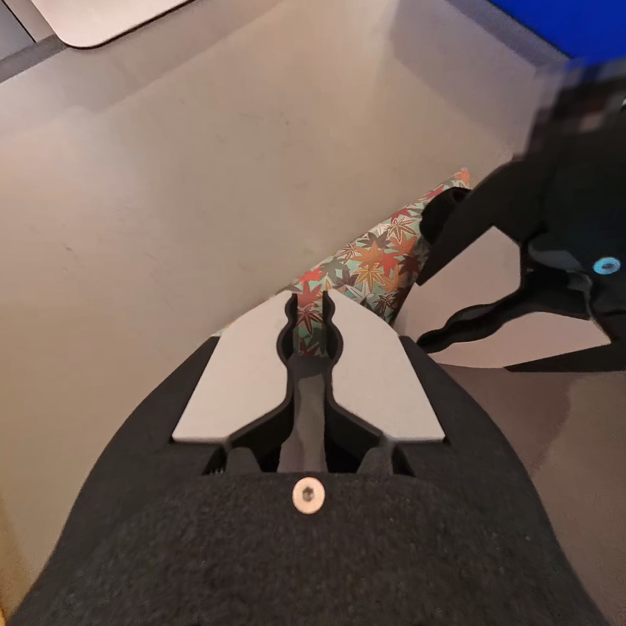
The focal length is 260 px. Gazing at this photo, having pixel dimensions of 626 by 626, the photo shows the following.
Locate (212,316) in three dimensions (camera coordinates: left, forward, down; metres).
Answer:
(0.070, 0.182, 0.003)

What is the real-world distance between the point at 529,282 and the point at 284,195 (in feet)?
0.55

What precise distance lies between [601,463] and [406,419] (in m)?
0.19

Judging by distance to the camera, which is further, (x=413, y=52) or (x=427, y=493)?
(x=413, y=52)

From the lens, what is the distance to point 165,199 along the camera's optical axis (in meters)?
0.20

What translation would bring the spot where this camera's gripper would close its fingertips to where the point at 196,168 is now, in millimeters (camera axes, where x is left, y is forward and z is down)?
(92, 68, -106)

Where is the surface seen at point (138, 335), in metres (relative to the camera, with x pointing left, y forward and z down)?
(0.119, 0.179, 0.015)

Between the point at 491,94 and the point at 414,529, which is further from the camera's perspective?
the point at 491,94

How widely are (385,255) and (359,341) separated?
0.259 feet

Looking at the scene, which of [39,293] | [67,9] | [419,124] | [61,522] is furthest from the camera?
[67,9]

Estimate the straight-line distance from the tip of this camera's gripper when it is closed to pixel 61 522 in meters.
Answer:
0.20

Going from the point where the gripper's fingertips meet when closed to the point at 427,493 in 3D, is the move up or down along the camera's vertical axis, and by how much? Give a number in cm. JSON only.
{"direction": "down", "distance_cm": 4.4}

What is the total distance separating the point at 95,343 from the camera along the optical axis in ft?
0.58

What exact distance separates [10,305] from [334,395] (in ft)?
0.81

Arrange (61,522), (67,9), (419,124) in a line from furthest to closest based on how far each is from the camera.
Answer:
(67,9) > (419,124) > (61,522)

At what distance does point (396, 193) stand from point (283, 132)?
108 millimetres

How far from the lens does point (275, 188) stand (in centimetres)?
20.6

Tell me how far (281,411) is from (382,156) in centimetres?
21.9

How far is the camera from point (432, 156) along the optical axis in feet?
0.70

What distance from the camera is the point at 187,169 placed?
21.1cm

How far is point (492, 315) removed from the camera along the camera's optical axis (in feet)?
0.41

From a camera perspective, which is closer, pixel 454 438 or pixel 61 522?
pixel 454 438

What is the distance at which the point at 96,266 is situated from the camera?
0.627 feet

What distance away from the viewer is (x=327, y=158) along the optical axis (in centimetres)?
21.2

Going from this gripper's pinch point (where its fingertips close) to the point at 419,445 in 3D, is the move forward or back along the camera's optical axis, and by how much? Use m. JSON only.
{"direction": "back", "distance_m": 0.082}

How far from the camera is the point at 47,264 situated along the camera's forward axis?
0.629 ft

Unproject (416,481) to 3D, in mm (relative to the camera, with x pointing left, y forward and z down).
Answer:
(-20, 51, 33)
